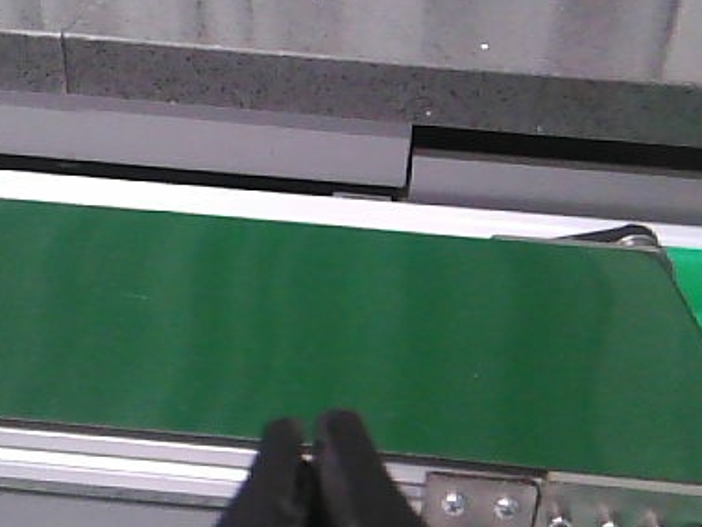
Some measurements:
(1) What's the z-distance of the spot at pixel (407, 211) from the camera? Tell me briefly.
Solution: About 589 mm.
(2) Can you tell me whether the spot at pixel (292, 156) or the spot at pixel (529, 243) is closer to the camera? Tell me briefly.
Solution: Should be the spot at pixel (529, 243).
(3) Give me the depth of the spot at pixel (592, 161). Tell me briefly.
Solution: Depth: 600 mm.
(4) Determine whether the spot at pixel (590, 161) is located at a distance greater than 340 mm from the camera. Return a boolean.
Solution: True
